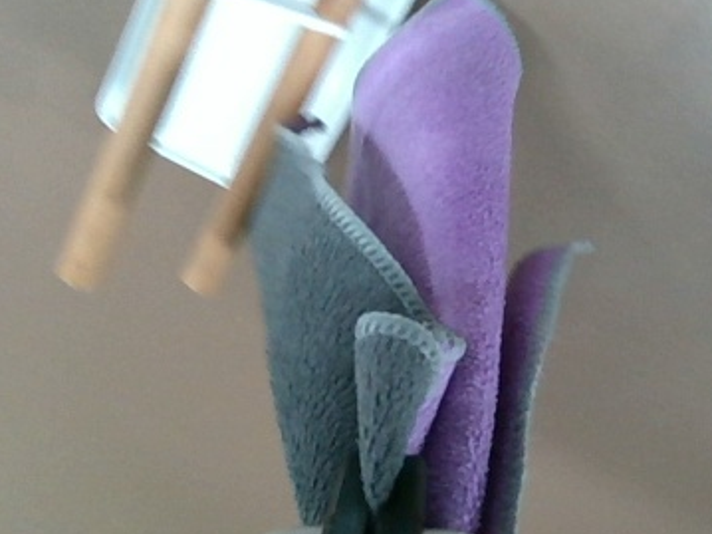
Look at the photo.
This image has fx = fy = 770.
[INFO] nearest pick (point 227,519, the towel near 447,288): the towel near 447,288
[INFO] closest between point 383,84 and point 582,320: point 383,84
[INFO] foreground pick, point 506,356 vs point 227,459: point 506,356
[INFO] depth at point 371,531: 13.2 centimeters
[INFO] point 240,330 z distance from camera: 44.8 centimeters
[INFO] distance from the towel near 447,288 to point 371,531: 6.5 centimeters
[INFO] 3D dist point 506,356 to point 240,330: 26.9 centimeters
